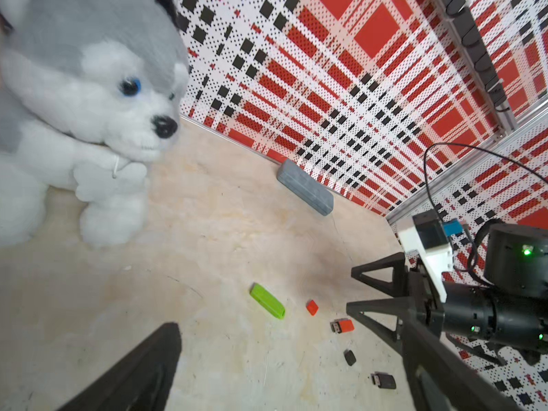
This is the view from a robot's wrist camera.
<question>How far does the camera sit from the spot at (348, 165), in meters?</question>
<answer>0.72 m</answer>
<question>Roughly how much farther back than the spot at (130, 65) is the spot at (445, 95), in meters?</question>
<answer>0.41 m</answer>
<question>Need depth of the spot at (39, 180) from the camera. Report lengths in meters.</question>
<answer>0.21 m</answer>
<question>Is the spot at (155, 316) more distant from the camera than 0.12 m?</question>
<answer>yes</answer>
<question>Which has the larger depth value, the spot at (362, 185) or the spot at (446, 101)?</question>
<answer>the spot at (362, 185)</answer>
